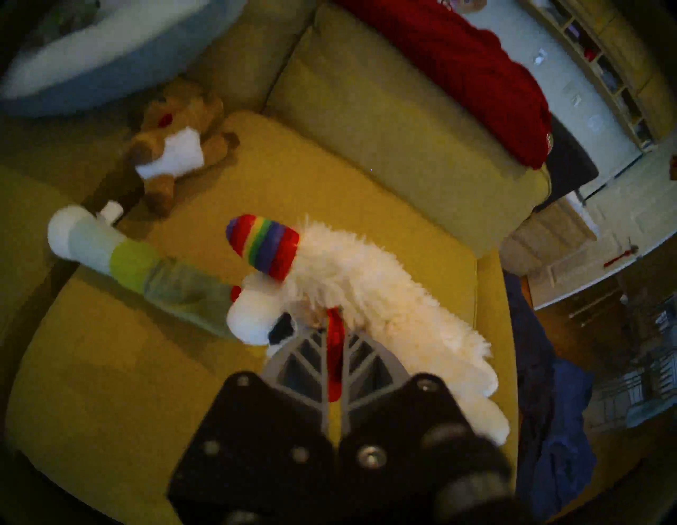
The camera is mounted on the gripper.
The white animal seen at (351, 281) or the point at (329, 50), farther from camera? point at (329, 50)
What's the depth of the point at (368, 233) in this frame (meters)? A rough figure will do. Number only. 0.43
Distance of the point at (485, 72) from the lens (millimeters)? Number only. 428
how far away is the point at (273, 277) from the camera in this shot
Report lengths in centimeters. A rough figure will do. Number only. 10
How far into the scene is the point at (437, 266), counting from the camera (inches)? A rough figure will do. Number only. 19
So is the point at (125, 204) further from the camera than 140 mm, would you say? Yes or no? Yes
